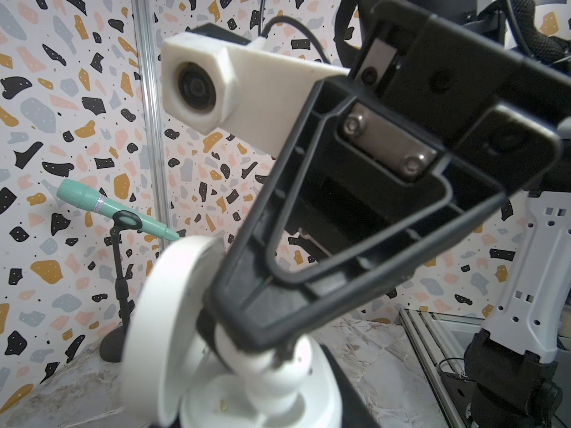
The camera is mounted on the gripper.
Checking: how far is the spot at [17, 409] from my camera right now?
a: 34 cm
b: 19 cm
a
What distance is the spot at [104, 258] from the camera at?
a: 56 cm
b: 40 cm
a
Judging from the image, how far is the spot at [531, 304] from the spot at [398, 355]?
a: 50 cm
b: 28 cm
b
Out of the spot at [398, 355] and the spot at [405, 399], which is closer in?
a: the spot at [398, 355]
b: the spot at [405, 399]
b
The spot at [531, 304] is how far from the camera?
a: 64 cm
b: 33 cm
b
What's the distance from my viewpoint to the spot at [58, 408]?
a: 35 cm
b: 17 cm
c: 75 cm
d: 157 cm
a
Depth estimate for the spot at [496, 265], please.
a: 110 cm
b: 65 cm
b
